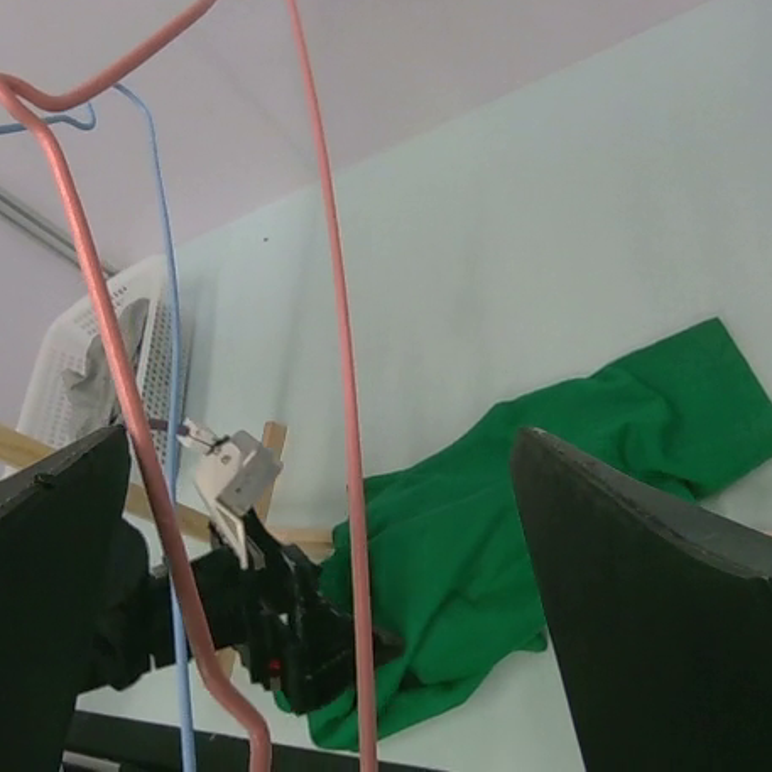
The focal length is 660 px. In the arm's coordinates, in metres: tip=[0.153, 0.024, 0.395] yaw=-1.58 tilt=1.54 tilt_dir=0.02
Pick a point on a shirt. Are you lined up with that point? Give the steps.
Shirt: pixel (470, 536)
Where the gripper would land, going straight down: (720, 701)
Error right in the image ≈ -0.117 m
Error up in the image ≈ 0.114 m
Image right, in the arm's axes = (cos(yaw), sin(yaw)) = (cos(-1.58), sin(-1.58)) = (-0.009, -1.000)
Image up, in the arm's axes = (-sin(yaw), cos(yaw)) = (1.000, -0.009)
Move = error right * image right + error up * image up = -0.117 * (-0.009, -1.000) + 0.114 * (1.000, -0.009) = (0.115, 0.116) m
Target = tip + move = (0.153, 0.024) + (0.115, 0.116) = (0.268, 0.140) m
Distance to move = sqrt(0.115^2 + 0.116^2) = 0.163 m
Lined up (within 0.02 m)? 0.163 >= 0.02, so no
